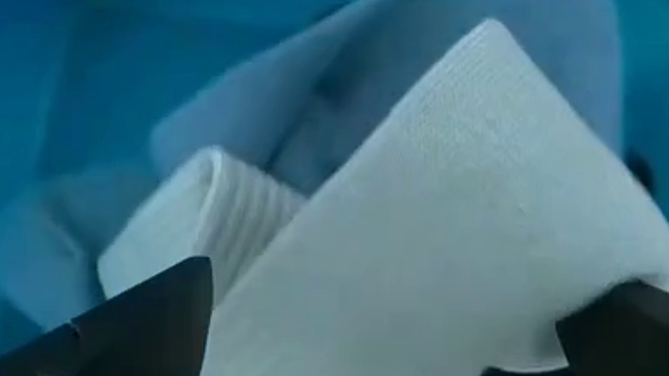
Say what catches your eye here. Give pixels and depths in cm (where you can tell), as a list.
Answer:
- pale grey-blue cloth (300, 94): 19.3 cm
- pale grey-green ribbed cloth (440, 230)

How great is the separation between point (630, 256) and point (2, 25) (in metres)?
0.216

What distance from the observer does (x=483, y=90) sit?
0.086m

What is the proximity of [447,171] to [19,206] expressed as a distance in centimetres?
19.9

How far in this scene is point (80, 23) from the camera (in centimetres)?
24.2

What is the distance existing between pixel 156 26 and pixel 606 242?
0.219 meters

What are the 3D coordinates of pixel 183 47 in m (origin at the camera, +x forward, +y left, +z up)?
(0.248, 0.067, 0.063)

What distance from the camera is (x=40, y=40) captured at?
0.735 feet

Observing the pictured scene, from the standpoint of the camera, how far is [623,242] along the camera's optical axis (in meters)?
0.087

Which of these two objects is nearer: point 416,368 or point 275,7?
point 416,368

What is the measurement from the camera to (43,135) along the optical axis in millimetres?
237

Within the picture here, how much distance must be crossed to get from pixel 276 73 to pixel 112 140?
0.309ft

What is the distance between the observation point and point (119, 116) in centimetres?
24.4

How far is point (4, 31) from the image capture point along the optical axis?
0.672 ft

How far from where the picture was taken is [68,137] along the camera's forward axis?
24.1 cm

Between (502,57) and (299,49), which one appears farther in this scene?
(299,49)

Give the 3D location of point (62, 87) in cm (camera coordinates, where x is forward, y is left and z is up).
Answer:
(24.2, 11.8, 4.4)

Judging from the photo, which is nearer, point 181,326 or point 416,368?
point 181,326
